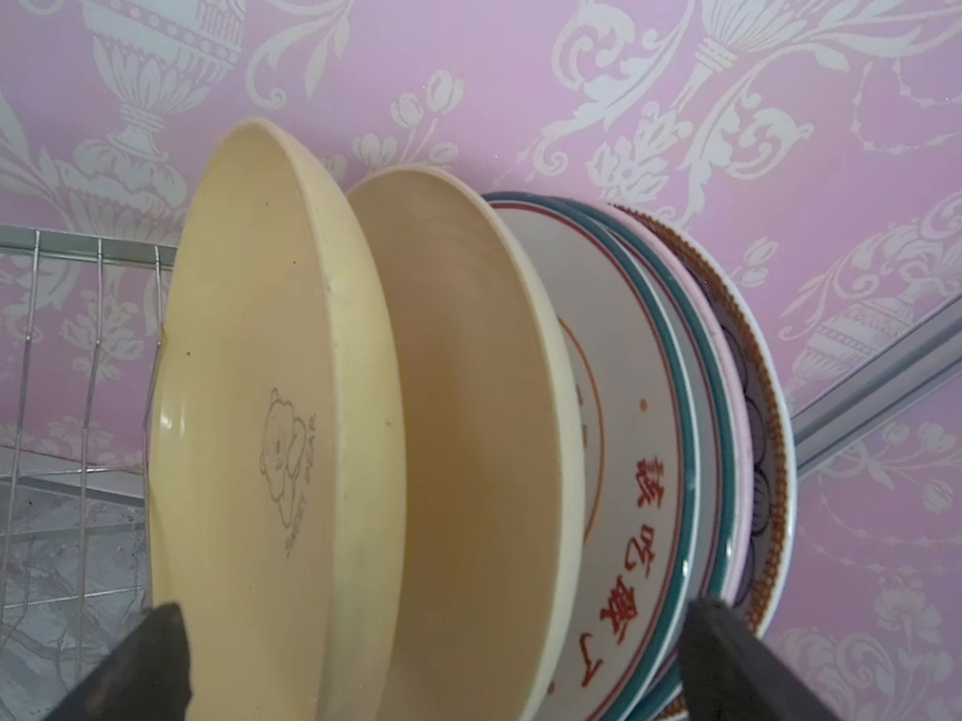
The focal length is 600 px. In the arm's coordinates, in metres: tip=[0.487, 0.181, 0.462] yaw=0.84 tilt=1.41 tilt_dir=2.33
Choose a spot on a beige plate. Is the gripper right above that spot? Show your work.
Beige plate: pixel (484, 358)
Going straight down, the gripper lands at: (350, 715)
Offset right in the image ≈ 0.020 m
Offset up in the image ≈ 0.075 m
Image right, in the arm's axes = (cos(yaw), sin(yaw)) = (cos(0.84), sin(0.84)) = (0.667, 0.745)
Image up, in the arm's axes = (-sin(yaw), cos(yaw)) = (-0.745, 0.667)
Move = offset right * image right + offset up * image up = 0.020 * (0.667, 0.745) + 0.075 * (-0.745, 0.667) = (-0.043, 0.065) m
New position = tip + move = (0.487, 0.181) + (-0.043, 0.065) = (0.444, 0.246) m
Length of the move = sqrt((-0.043)^2 + 0.065^2) = 0.078 m
Lined up (within 0.02 m)? 0.078 >= 0.02, so no
